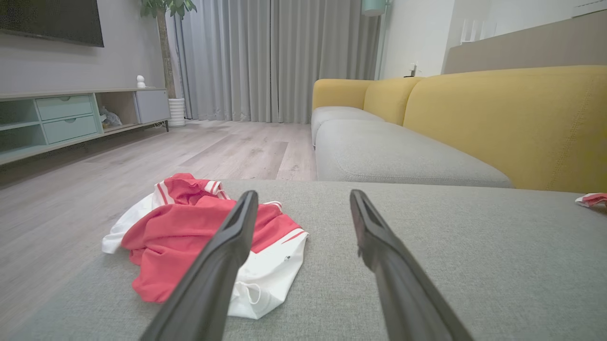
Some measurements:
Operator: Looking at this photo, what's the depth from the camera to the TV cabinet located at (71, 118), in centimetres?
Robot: 157.5 centimetres
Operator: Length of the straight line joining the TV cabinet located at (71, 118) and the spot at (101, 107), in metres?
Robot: 0.628 metres
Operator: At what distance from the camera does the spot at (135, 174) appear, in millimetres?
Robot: 1508 millimetres
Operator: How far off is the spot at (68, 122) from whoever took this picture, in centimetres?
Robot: 155.9 centimetres
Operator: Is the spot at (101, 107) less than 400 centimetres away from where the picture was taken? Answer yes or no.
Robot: Yes
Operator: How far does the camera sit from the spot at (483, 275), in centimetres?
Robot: 24.8 centimetres
